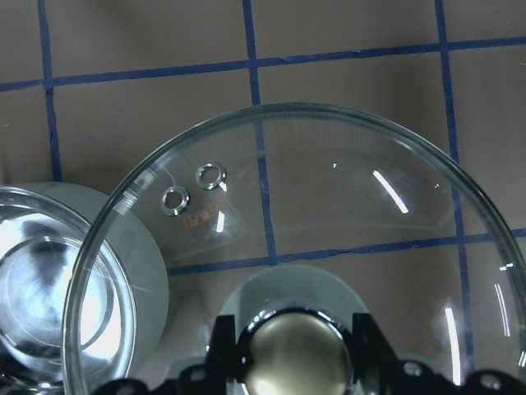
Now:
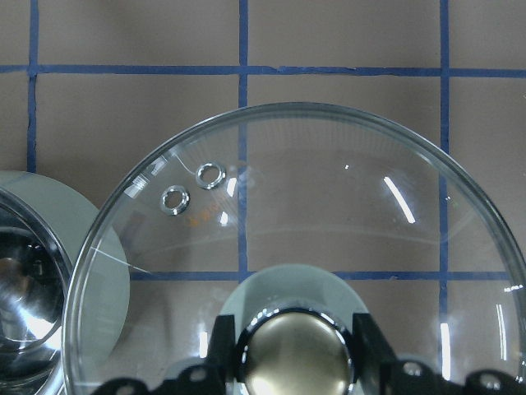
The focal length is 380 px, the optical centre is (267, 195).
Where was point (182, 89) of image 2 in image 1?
[196, 87]
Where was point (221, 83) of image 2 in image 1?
[232, 78]
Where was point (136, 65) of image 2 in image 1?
[148, 69]
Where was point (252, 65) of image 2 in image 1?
[261, 58]
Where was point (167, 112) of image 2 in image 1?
[183, 111]
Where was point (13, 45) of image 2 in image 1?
[26, 61]
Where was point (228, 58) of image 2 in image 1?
[237, 53]
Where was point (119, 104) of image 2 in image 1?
[136, 108]
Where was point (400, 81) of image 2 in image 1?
[403, 60]
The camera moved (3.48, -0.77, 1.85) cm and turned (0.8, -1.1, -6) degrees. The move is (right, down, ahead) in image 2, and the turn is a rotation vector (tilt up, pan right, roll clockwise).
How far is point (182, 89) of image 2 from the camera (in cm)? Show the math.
In image 1: (196, 87)
Lens distortion: small
Without the rotation = (196, 87) rotated by (-0.8, 1.1, 6) degrees = (215, 87)
Parallax in x = 215 - 182 = 33 px
Pixels from centre = 215 - 267 = -52 px
Depth = (focal length * move right - pixels from centre * move ahead) / parallax = (380 * 3.48 - (-52) * 1.85) / 33 = (1322.4 - (-96.2)) / 33 = 1418.6 / 33 = 43.0 cm
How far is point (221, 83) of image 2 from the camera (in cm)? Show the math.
In image 1: (232, 78)
Lens distortion: small
Without the rotation = (232, 78) rotated by (-0.8, 1.1, 6) degrees = (252, 81)
Parallax in x = 252 - 221 = 31 px
Pixels from centre = 252 - 267 = -15 px
Depth = (focal length * move right - pixels from centre * move ahead) / parallax = (380 * 3.48 - (-15) * 1.85) / 31 = (1322.4 - (-27.75)) / 31 = 1350.15 / 31 = 43.6 cm
